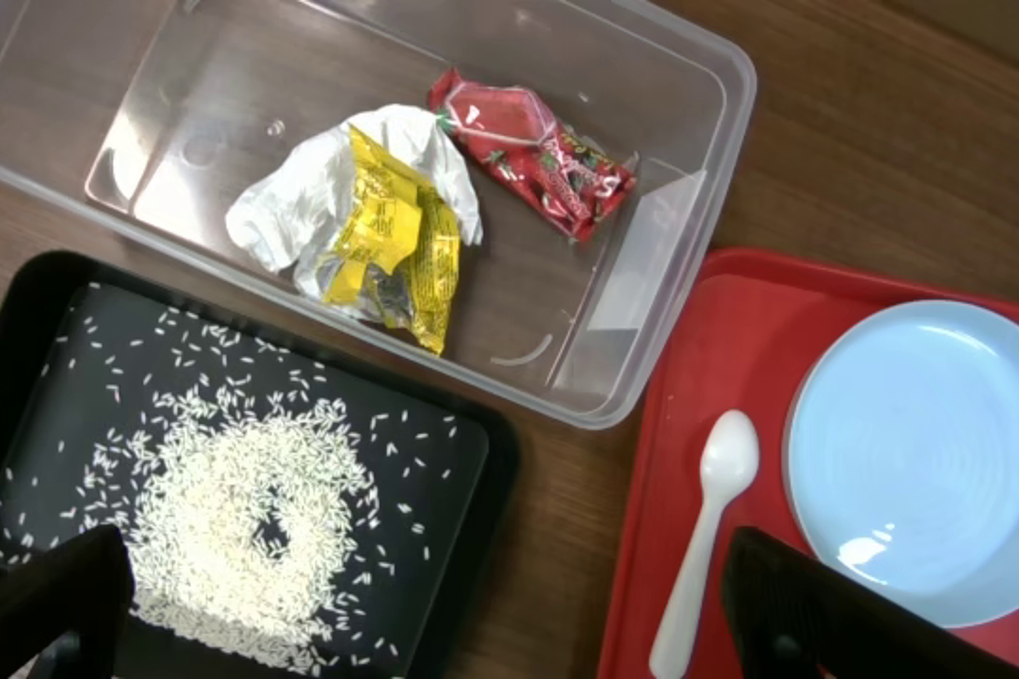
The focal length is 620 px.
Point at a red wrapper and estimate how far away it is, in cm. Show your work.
Position in the image: (499, 121)
Edges: (442, 77), (611, 214)
Size in pixels = √((611 - 442)² + (214 - 77)²) = 218 px
True size ≈ 12.1 cm
Depth = focal length · true size / size in pixels = 620 · 12.1 / 218 = 34.4 cm
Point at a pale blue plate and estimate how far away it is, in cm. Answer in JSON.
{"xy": [910, 436], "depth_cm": 36.4}
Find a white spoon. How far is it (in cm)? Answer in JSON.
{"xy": [729, 451], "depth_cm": 34.8}
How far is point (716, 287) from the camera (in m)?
0.363
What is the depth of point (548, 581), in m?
0.349
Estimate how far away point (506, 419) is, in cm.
35.1
